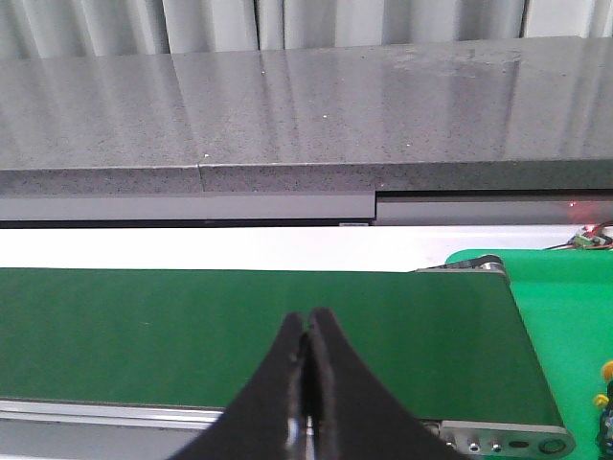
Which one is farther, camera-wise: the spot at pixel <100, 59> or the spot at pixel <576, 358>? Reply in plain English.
That's the spot at pixel <100, 59>.
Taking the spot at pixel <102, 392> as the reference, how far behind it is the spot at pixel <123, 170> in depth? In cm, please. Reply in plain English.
Depth difference is 25.7 centimeters.
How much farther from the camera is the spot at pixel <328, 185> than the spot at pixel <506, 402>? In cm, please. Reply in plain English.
It's 27.4 centimeters farther away.
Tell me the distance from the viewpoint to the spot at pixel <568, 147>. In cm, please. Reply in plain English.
56.5 centimeters from the camera.
